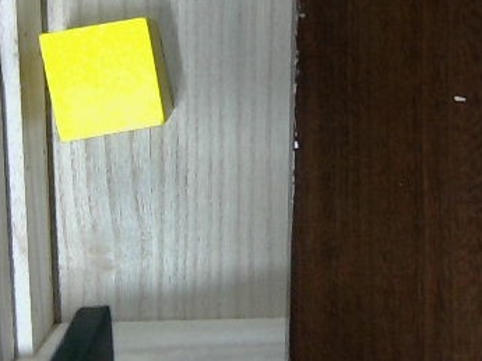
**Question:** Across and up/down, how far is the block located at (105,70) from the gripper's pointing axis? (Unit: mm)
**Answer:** Left by 76 millimeters and up by 50 millimeters.

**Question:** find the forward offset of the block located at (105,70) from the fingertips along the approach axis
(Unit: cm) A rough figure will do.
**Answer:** ~13 centimeters.

